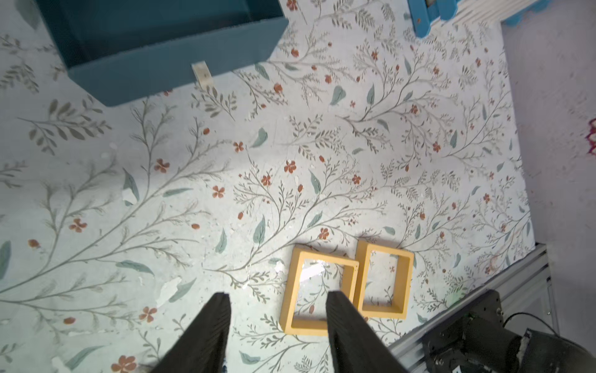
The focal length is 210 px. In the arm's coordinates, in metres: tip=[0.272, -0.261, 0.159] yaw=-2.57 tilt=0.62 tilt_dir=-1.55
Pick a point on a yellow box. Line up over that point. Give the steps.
Yellow box: pixel (396, 311)
Where the gripper would land: (237, 238)
Gap right in the image ≈ 0.226 m
Gap up in the image ≈ -0.113 m
Image right, in the arm's axes = (cos(yaw), sin(yaw)) = (cos(-2.57), sin(-2.57)) = (-0.841, -0.541)
Image up, in the arm's axes = (-sin(yaw), cos(yaw)) = (0.541, -0.841)
Move = gap right × image right + gap up × image up = 0.226 × (-0.841, -0.541) + (-0.113) × (0.541, -0.841) = (-0.251, -0.027) m
New position = tip + move = (0.272, -0.261) + (-0.251, -0.027) = (0.021, -0.288) m
Distance to move = √((-0.251)² + (-0.027)²) = 0.252 m
Lined up to begin with (within 0.02 m)? 0.252 ≥ 0.02, so no
